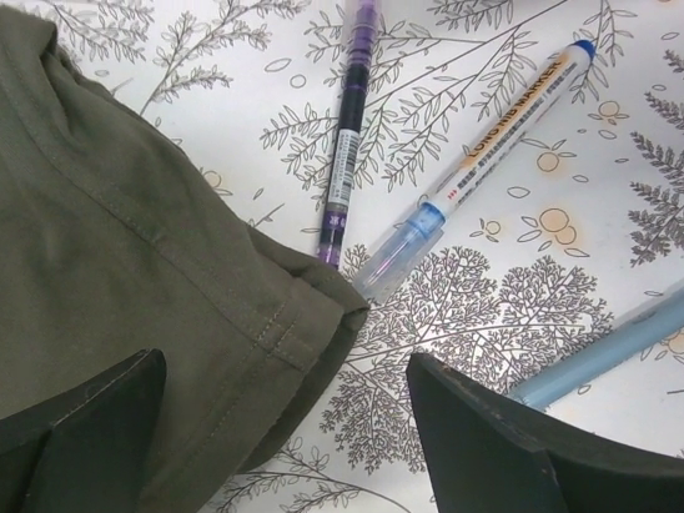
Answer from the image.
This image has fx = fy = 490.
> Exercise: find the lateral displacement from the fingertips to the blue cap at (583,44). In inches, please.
Should be 4.6 in to the right.
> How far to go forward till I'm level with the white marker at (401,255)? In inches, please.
Around 2.1 in to go.
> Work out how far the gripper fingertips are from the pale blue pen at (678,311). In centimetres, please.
15.0 cm.
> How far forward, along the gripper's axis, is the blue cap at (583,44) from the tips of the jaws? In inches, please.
Close to 4.7 in.
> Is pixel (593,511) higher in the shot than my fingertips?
No.
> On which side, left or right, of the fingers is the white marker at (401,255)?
Confirmed: right.
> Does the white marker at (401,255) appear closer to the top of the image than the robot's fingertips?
Yes.
